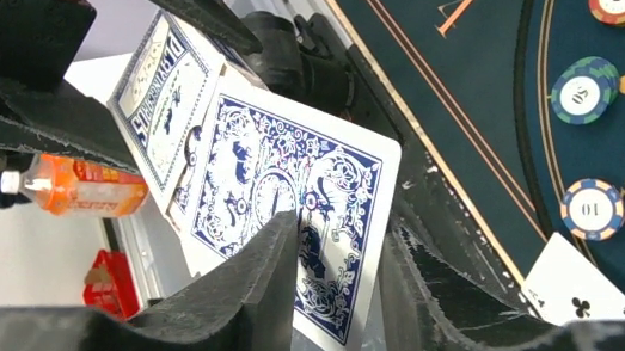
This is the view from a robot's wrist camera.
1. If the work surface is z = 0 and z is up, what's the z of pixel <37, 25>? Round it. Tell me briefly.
It's 33cm up.
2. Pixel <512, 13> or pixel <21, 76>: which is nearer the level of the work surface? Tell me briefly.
It's pixel <512, 13>.
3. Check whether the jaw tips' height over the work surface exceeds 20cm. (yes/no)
Yes
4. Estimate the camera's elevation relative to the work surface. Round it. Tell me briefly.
The camera is at 38cm.
